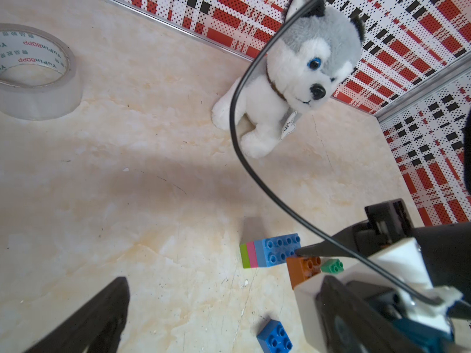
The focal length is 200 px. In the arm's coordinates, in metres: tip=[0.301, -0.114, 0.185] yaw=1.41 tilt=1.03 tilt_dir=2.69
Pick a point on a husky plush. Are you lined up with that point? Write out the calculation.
Husky plush: at (299, 77)
Where the gripper would land if lowered straight down: (159, 288)
Gap right in the picture ≈ 0.112 m
Gap up in the picture ≈ 0.220 m
Picture right, in the arm's axes = (cos(yaw), sin(yaw)) = (cos(1.41), sin(1.41)) = (0.160, 0.987)
Picture up, in the arm's axes = (-sin(yaw), cos(yaw)) = (-0.987, 0.160)
Move = gap right × picture right + gap up × picture up = 0.112 × (0.160, 0.987) + 0.220 × (-0.987, 0.160) = (-0.199, 0.146) m
Target = tip + move = (0.301, -0.114) + (-0.199, 0.146) = (0.102, 0.032) m
Length of the move = √((-0.199)² + 0.146²) = 0.247 m
Lined up (within 0.02 m)? 0.247 ≥ 0.02, so no
